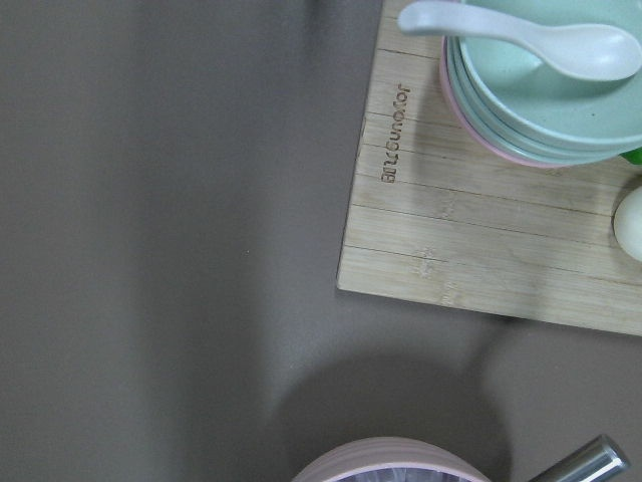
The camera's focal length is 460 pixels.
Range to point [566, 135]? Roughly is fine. 22 centimeters.
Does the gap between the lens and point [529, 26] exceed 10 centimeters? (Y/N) Y.
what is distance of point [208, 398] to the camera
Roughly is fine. 37 centimeters.
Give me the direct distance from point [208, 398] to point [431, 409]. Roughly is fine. 18 centimeters.
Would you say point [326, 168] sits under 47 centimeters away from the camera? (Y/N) Y.
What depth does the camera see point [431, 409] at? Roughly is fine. 37 centimeters.
